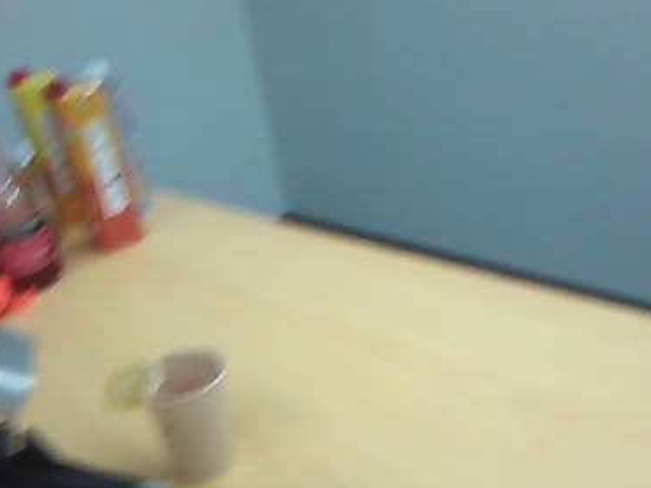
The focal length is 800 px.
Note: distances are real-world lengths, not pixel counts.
The distance separating the spot at (213, 44) and the spot at (261, 104) is roughly 0.9 ft.
The Euclidean distance from the spot at (153, 395) to the spot at (162, 60) measures 6.2 ft.
A string stretched from the spot at (273, 164) to the spot at (435, 46) would measure 2.9 ft.
